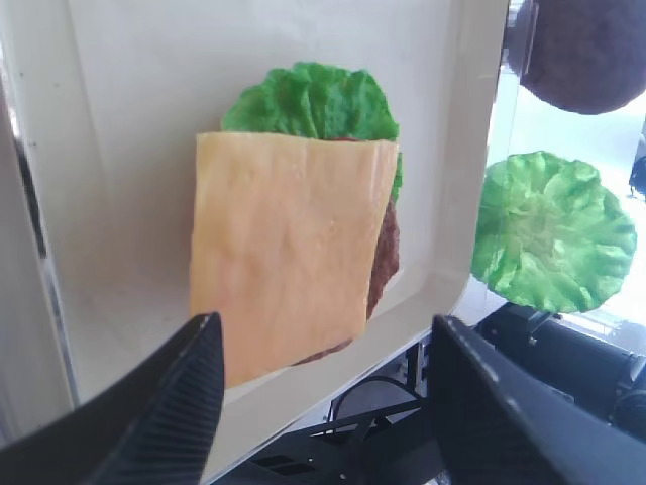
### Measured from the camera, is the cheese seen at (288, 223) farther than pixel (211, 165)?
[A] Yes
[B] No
[A]

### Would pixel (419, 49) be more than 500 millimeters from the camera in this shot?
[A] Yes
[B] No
[B]

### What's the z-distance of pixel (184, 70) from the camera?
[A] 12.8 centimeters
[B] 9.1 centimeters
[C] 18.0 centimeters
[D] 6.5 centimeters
[C]

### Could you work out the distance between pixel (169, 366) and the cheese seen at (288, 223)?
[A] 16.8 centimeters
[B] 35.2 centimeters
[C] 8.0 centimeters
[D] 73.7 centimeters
[C]

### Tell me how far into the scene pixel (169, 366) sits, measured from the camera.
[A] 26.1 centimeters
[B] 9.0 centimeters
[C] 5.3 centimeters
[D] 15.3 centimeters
[B]

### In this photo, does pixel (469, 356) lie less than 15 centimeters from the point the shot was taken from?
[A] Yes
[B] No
[A]

